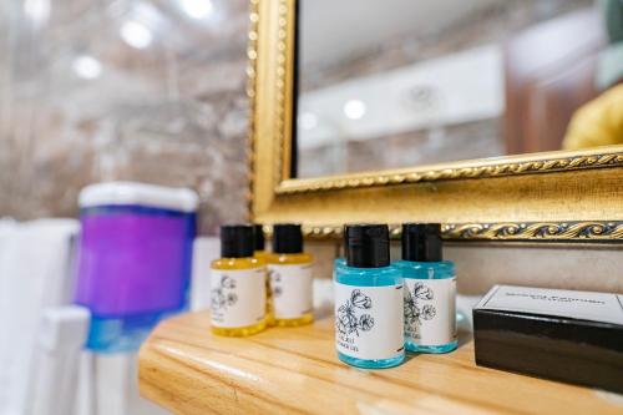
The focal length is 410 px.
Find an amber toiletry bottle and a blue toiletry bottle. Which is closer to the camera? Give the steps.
Amber toiletry bottle: at (238, 284), depth: about 23.7 cm
Blue toiletry bottle: at (368, 300), depth: about 18.9 cm
Comparison: 18.9 < 23.7
Answer: blue toiletry bottle
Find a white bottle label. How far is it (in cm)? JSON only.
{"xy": [369, 322], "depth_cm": 18.8}
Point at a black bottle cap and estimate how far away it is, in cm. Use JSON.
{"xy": [366, 246], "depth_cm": 19.7}
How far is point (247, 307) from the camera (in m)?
0.239
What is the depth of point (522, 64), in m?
0.280
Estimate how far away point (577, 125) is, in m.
0.248
